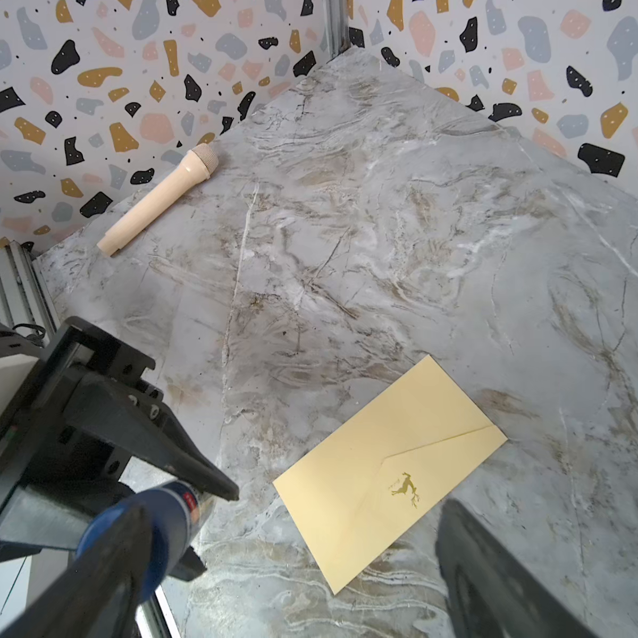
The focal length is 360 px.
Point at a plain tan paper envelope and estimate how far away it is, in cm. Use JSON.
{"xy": [371, 479], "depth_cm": 36.5}
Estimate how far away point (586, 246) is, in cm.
44.2
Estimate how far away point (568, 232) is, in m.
0.454
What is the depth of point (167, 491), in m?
0.132
